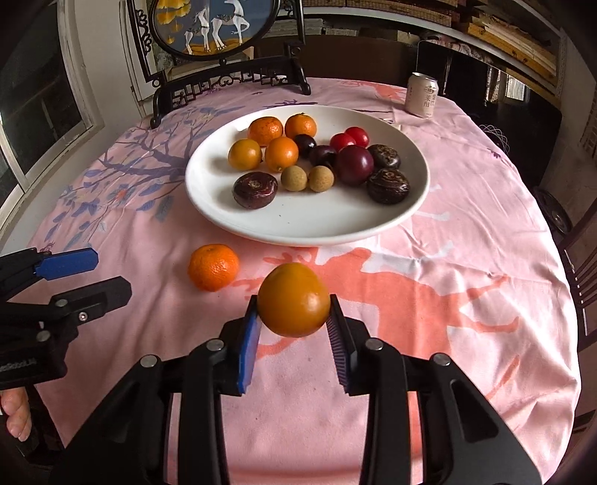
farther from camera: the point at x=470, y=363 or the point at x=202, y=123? The point at x=202, y=123, it's more distant.
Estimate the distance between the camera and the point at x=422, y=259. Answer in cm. About 17.1 cm from the camera.
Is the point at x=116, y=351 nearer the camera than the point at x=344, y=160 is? Yep.
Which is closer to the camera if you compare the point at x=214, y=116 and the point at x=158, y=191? That would be the point at x=158, y=191.
